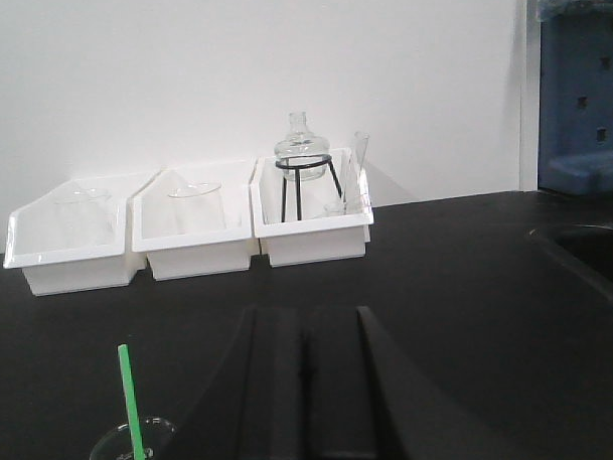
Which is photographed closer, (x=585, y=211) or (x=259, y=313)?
(x=259, y=313)

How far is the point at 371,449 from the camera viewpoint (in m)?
0.074

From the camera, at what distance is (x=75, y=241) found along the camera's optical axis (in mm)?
752

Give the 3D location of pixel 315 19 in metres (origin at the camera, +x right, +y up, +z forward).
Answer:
(0.015, 0.328, 0.768)

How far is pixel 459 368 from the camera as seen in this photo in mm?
434

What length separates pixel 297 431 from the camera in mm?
75

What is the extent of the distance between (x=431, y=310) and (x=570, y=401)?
0.163m

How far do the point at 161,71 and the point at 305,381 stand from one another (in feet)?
2.579

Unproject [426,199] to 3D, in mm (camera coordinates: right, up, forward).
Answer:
(210, 53, 872)

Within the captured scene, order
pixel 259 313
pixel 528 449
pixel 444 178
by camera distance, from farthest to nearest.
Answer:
1. pixel 444 178
2. pixel 528 449
3. pixel 259 313

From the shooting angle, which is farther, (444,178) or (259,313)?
(444,178)

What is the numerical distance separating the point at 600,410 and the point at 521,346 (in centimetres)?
9.0

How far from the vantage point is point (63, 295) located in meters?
0.672

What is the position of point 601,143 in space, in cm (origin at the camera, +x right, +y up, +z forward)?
(48.8, 14.4, 82.9)

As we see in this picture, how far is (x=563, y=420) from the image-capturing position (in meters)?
0.368

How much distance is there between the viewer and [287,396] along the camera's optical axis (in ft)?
0.270

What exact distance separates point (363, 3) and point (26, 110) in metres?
0.560

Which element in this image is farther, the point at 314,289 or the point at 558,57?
the point at 558,57

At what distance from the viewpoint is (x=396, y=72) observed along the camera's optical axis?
799mm

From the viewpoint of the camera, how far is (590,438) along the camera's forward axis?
34.9cm

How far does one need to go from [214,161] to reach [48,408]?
47.9cm

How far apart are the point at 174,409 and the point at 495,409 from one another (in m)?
0.257

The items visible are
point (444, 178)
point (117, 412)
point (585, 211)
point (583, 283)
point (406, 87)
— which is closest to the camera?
point (117, 412)
